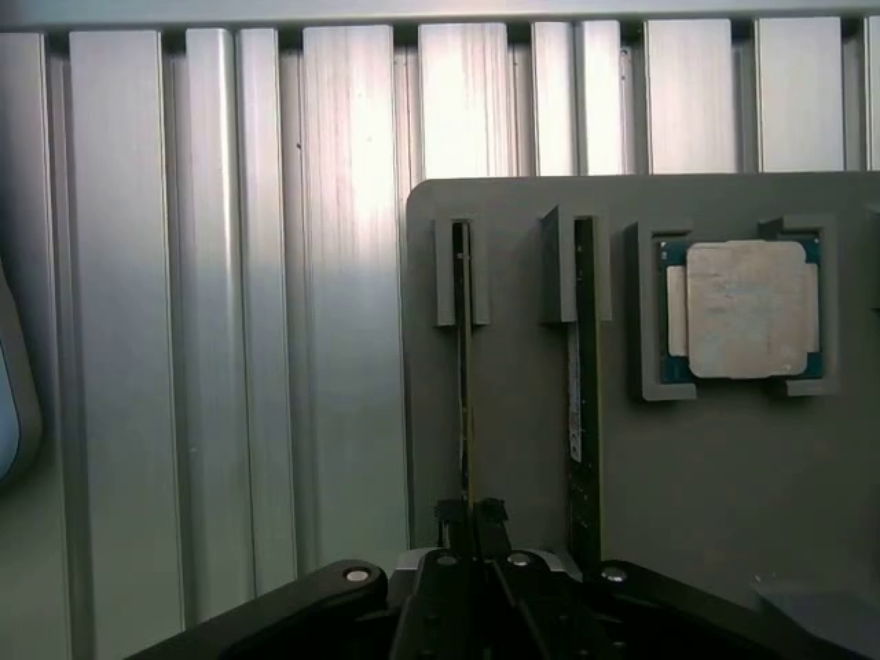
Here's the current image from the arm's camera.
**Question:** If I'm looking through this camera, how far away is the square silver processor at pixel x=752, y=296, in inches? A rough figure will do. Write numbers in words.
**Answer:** seven inches

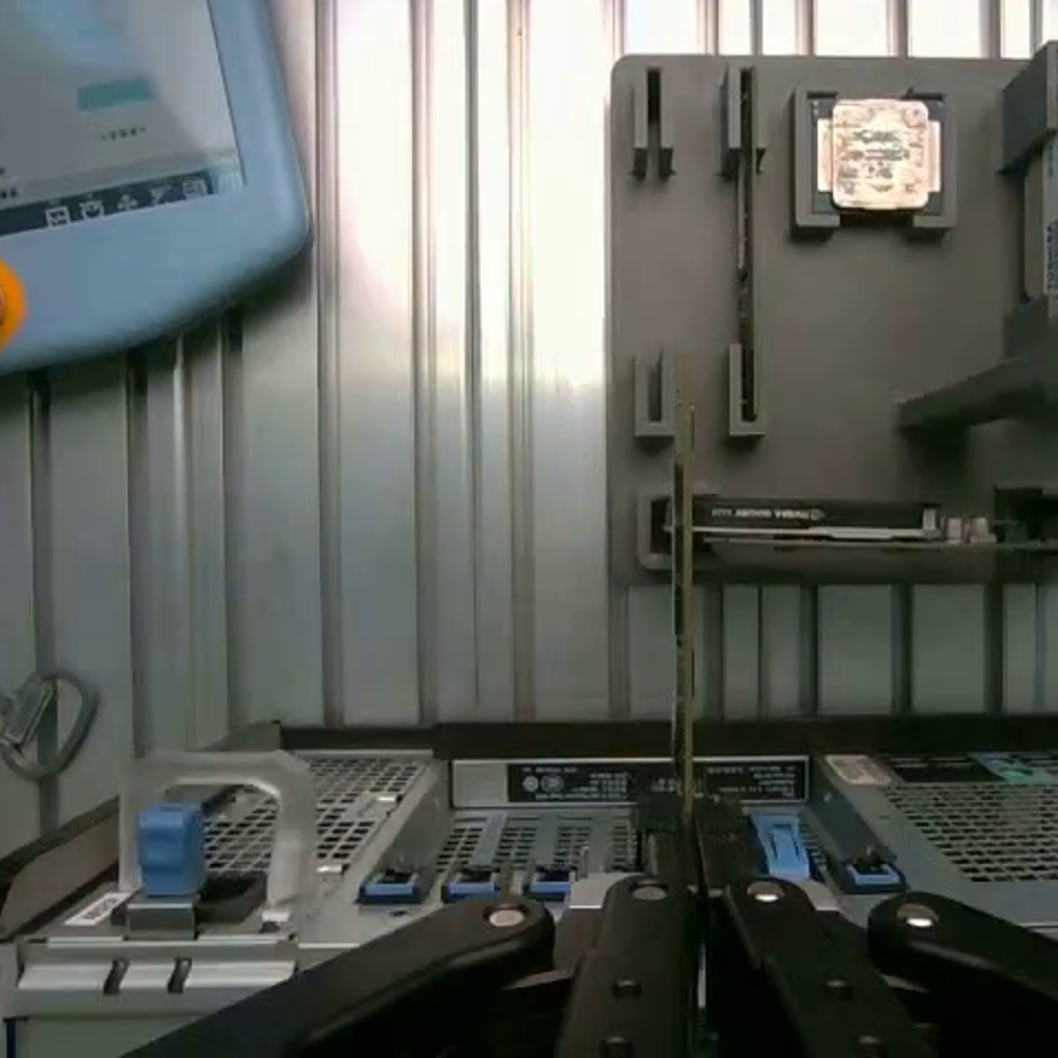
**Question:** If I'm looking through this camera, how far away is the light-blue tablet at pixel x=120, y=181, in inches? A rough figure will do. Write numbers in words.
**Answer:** thirteen inches

